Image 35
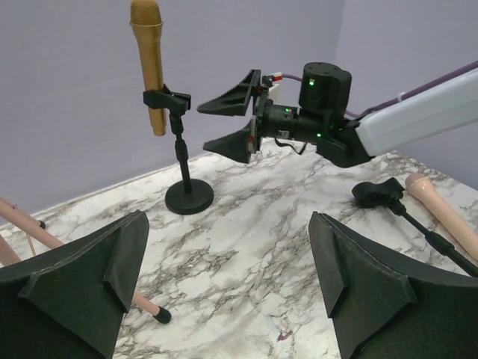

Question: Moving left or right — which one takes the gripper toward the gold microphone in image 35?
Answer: Left

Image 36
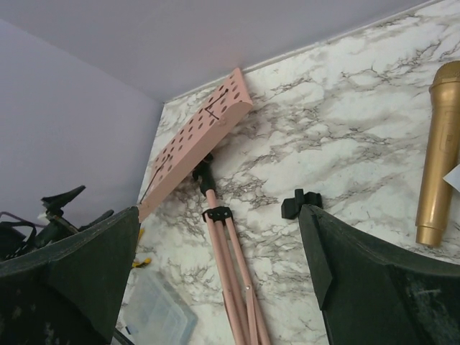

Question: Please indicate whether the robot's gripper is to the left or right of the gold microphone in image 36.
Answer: Left

